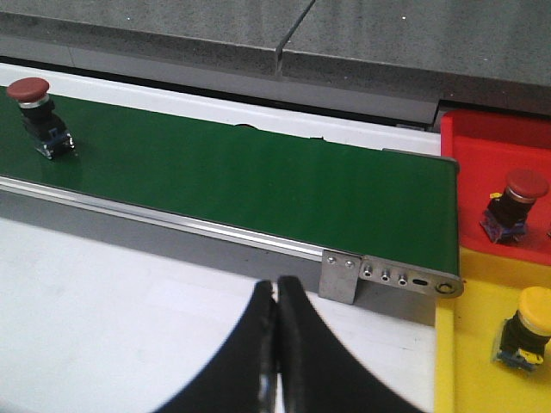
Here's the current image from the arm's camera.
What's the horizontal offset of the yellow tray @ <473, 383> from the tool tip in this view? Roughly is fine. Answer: Right by 6 in
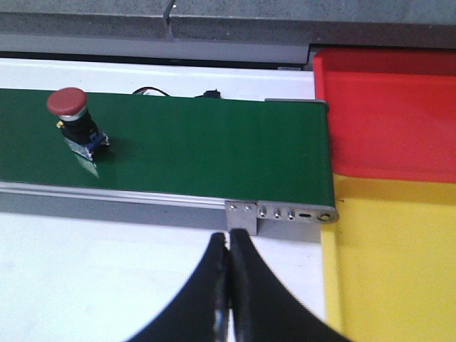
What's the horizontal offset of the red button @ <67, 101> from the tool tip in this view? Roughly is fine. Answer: Left by 6 in
